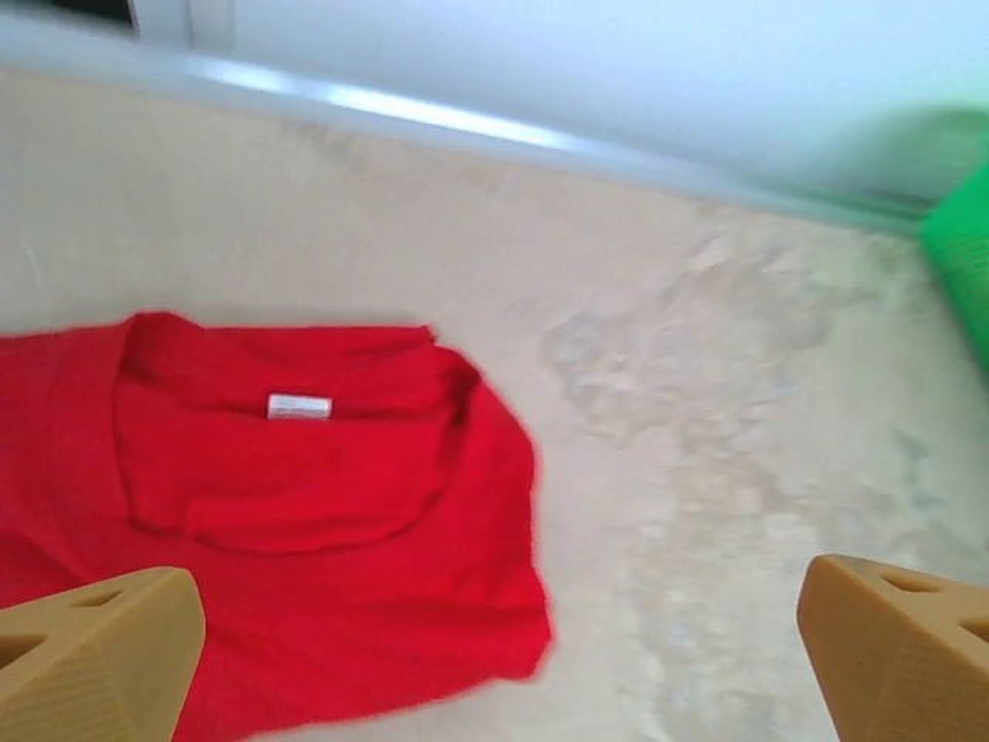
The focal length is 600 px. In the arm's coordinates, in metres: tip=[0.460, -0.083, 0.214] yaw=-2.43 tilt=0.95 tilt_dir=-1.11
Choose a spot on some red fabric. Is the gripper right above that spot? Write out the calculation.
Red fabric: at (356, 544)
Where the gripper would land: (351, 628)
Offset right in the image ≈ -0.001 m
Offset up in the image ≈ 0.033 m
Image right, in the arm's axes = (cos(yaw), sin(yaw)) = (cos(-2.43), sin(-2.43)) = (-0.757, -0.653)
Image up, in the arm's axes = (-sin(yaw), cos(yaw)) = (0.653, -0.757)
Move = offset right × image right + offset up × image up = -0.001 × (-0.757, -0.653) + 0.033 × (0.653, -0.757) = (0.022, -0.024) m
Target = tip + move = (0.460, -0.083) + (0.022, -0.024) = (0.482, -0.107) m
Length of the move = √(0.022² + (-0.024)²) = 0.033 m
Lined up (within 0.02 m)? 0.033 ≥ 0.02, so no
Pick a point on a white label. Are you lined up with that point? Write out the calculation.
White label: at (283, 405)
Where the gripper would land: (351, 628)
Offset right in the image ≈ -0.039 m
Offset up in the image ≈ 0.088 m
Image right, in the arm's axes = (cos(yaw), sin(yaw)) = (cos(-2.43), sin(-2.43)) = (-0.757, -0.653)
Image up, in the arm's axes = (-sin(yaw), cos(yaw)) = (0.653, -0.757)
Move = offset right × image right + offset up × image up = -0.039 × (-0.757, -0.653) + 0.088 × (0.653, -0.757) = (0.087, -0.041) m
Target = tip + move = (0.460, -0.083) + (0.087, -0.041) = (0.547, -0.124) m
Length of the move = √(0.087² + (-0.041)²) = 0.096 m
Lined up (within 0.02 m)? 0.096 ≥ 0.02, so no
